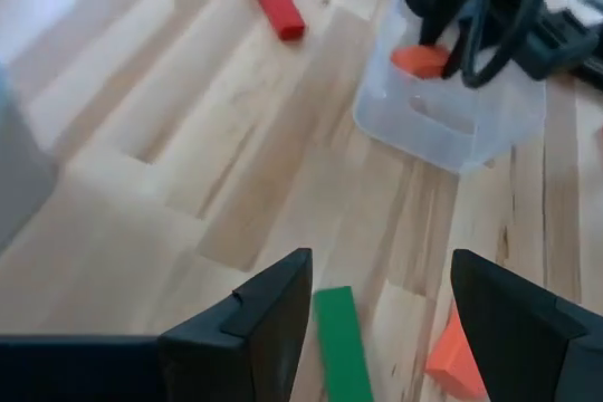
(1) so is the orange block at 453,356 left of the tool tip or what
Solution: no
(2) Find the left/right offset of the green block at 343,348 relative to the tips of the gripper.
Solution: For the green block at 343,348: 18 millimeters left.
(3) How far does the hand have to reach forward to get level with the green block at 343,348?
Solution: 79 millimeters from the fingertips.
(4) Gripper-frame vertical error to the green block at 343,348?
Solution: A correction of 102 millimeters down.
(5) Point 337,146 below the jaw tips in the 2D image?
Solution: No.
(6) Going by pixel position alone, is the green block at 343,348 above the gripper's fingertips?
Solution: No.
